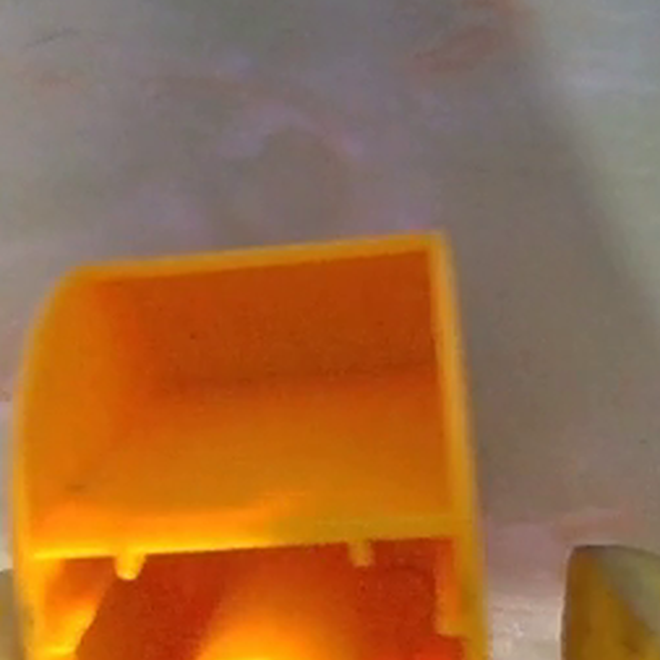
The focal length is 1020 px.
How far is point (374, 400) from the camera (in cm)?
8.4
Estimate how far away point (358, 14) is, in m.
0.104
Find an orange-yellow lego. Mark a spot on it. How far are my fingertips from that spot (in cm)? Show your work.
Where the fingertips would meet: at (331, 603), depth ≈ 9.3 cm
Orange-yellow lego: at (210, 436), depth ≈ 8.0 cm
Ahead = object depth − fingertip depth = 8.0 − 9.3 = -1.3 cm
Right of the fingertips ≈ -1.0 cm
Down from the fingertips ≈ -1.8 cm
Total distance = √(ahead² + right² + down²) = √((-1.3)² + (-1.0)² + (-1.8)²) = 2.4 cm
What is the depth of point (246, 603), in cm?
7.4
